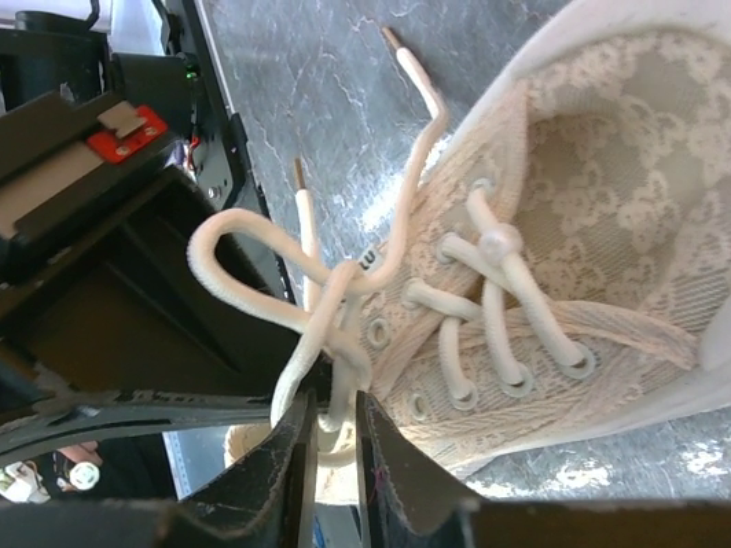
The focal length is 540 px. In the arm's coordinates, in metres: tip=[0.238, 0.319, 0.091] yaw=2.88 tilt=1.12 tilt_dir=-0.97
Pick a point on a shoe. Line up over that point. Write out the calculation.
Shoe: pixel (576, 282)
Spot straight below the gripper: (336, 405)
Offset right in the image ~ 0.040 m
Offset up in the image ~ 0.036 m
Image right, in the arm's axes = (cos(yaw), sin(yaw)) = (cos(2.88), sin(2.88)) = (-0.966, 0.259)
Image up, in the arm's axes = (-sin(yaw), cos(yaw)) = (-0.259, -0.966)
Move = offset right * image right + offset up * image up = 0.040 * (-0.966, 0.259) + 0.036 * (-0.259, -0.966) = (-0.048, -0.024) m
Goal = tip + move = (0.238, 0.319) + (-0.048, -0.024) = (0.190, 0.295) m
Distance to move = sqrt((-0.048)**2 + (-0.024)**2) = 0.054 m
Lined up to begin with (within 0.02 m)? 0.054 >= 0.02, so no
